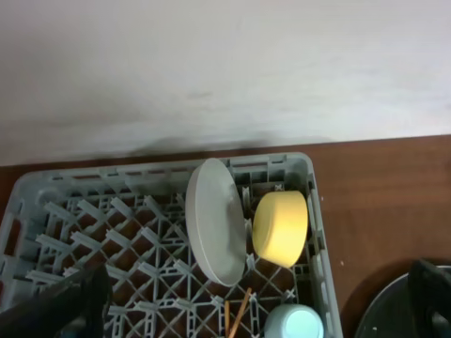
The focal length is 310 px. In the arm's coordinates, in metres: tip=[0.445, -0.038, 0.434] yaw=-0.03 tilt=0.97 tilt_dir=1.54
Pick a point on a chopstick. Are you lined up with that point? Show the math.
Chopstick: at (248, 292)
Going straight down, the gripper lands at: (261, 327)
Gap right in the image ≈ -0.022 m
Gap up in the image ≈ 0.050 m
Image right, in the arm's axes = (cos(yaw), sin(yaw)) = (cos(-0.03), sin(-0.03)) = (1.000, -0.030)
Image up, in the arm's axes = (-sin(yaw), cos(yaw)) = (0.030, 1.000)
Move = gap right × image right + gap up × image up = -0.022 × (1.000, -0.030) + 0.050 × (0.030, 1.000) = (-0.020, 0.051) m
Target = tip + move = (0.445, -0.038) + (-0.020, 0.051) = (0.425, 0.013) m
Distance to move = √((-0.020)² + 0.051²) = 0.055 m
Lined up (within 0.02 m)? 0.055 ≥ 0.02, so no
